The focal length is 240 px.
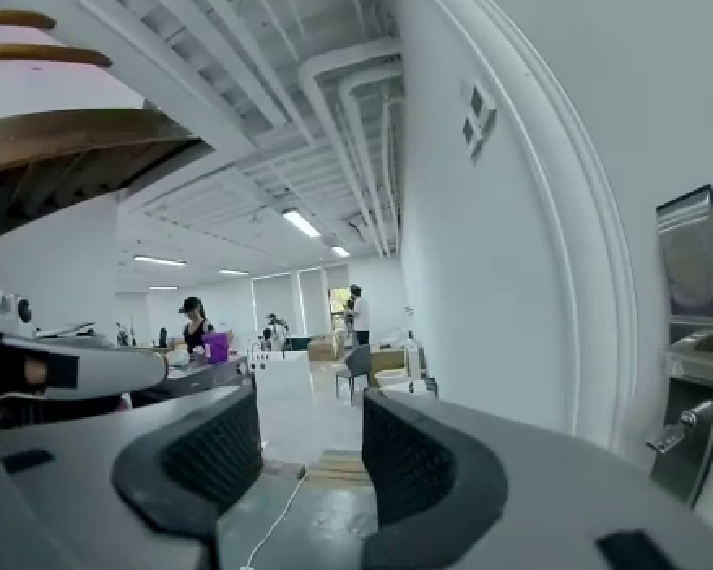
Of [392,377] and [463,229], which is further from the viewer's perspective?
[392,377]

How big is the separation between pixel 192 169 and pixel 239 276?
2757 mm

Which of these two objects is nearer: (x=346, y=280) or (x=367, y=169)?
(x=367, y=169)

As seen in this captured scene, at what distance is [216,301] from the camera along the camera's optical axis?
3.99 metres

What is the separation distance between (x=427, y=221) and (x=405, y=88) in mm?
850

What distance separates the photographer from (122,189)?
1666 millimetres

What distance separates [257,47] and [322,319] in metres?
3.88

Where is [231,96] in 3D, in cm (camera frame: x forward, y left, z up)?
(127.1, 81.1, 130.7)

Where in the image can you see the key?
(668, 437)

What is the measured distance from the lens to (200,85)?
1.00 m

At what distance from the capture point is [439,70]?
613mm

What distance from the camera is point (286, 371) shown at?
332.7 centimetres

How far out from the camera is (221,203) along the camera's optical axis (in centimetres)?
246.5

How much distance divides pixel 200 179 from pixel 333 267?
9.073 ft

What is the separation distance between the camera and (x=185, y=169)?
159.0 cm

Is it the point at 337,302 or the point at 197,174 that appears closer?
the point at 197,174

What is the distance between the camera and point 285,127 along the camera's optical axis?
4.942 ft

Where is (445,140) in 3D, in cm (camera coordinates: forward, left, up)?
(81.1, -34.2, 51.8)
